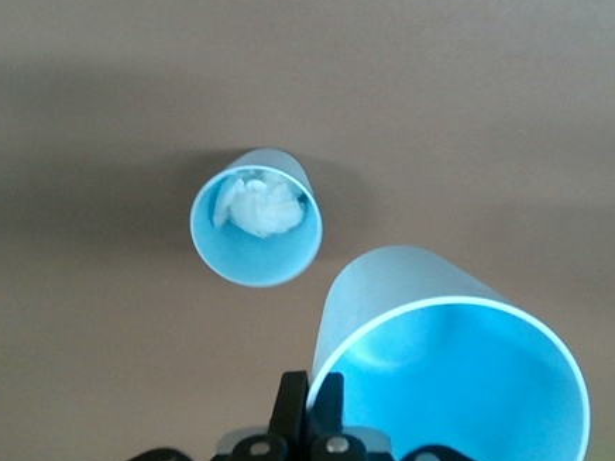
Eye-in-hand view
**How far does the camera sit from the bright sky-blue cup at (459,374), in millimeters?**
206 mm from the camera.

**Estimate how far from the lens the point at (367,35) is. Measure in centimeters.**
The camera is 35.4 cm from the point at (367,35).

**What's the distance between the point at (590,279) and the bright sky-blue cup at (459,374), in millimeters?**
The distance is about 265 mm.

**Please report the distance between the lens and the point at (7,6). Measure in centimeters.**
The point at (7,6) sits about 35.8 cm away.

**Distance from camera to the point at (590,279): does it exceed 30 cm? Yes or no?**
Yes

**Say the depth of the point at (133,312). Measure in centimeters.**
Close to 43.6 cm.

